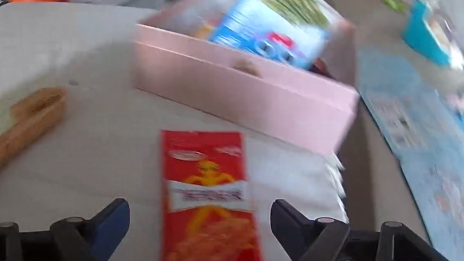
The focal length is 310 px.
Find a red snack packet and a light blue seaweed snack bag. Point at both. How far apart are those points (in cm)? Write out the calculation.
Red snack packet: pixel (209, 232), depth: about 17.9 cm
Light blue seaweed snack bag: pixel (281, 21), depth: about 26.3 cm
Offset in the image plane: about 17.6 cm
Depth offset = 26.3 - 17.9 = 8.4 cm
Straight-line distance = sqrt(offset in the image plane^2 + depth offset^2) = sqrt(17.6^2 + 8.4^2) = 19.5 cm
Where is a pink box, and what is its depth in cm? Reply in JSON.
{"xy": [299, 107], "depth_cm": 23.0}
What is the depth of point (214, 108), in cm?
26.3
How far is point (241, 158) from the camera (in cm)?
22.6
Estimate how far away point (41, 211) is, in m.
0.18
